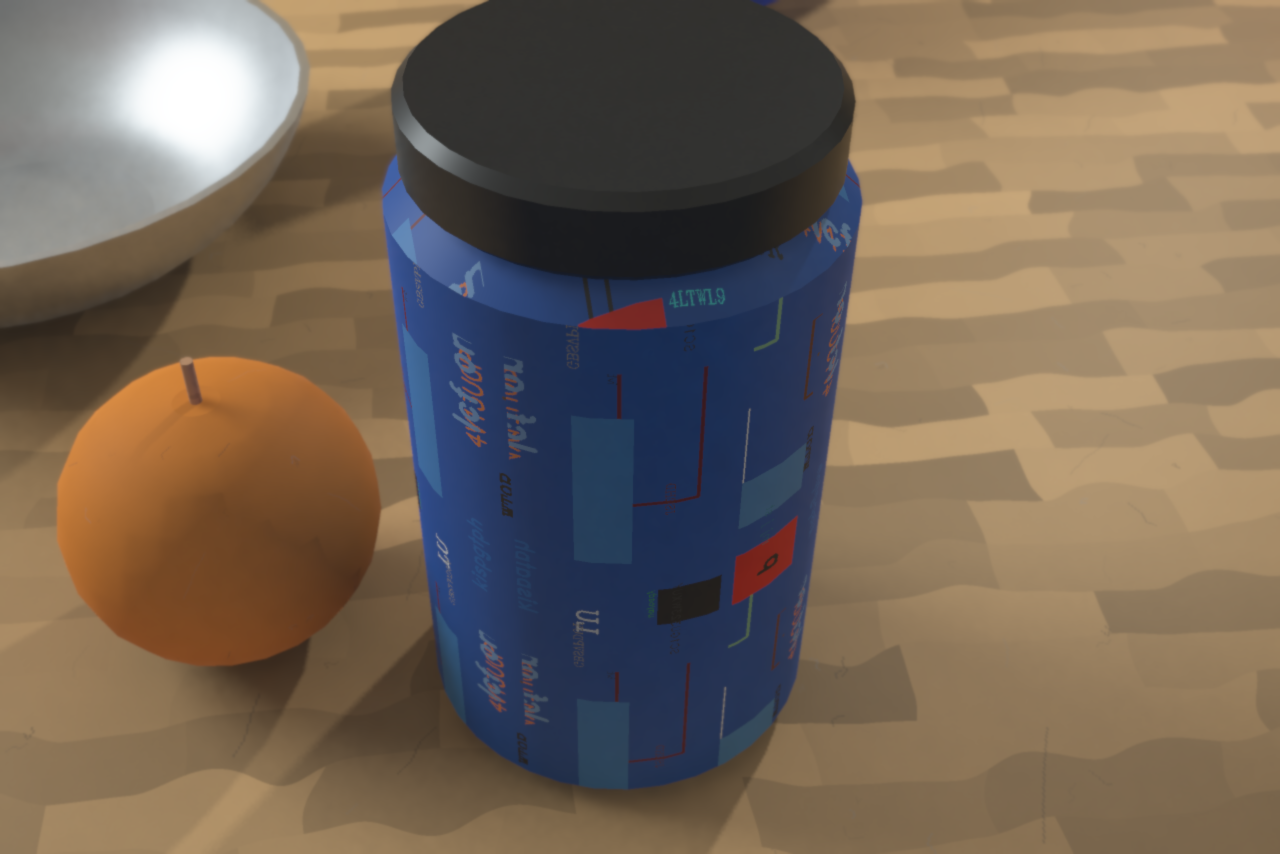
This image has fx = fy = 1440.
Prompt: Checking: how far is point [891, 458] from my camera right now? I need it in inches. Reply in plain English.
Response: The depth is 14.4 inches.

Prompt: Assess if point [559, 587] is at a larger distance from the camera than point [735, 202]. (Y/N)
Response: Y

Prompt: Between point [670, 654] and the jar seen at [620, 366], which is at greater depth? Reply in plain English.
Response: The more distant is point [670, 654].

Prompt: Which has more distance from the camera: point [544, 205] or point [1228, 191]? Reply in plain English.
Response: Point [1228, 191] is the farther one.

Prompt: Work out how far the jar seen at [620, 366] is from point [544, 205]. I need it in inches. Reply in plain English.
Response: Roughly 1.1 inches.

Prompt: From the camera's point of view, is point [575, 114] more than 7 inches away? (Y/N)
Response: Y

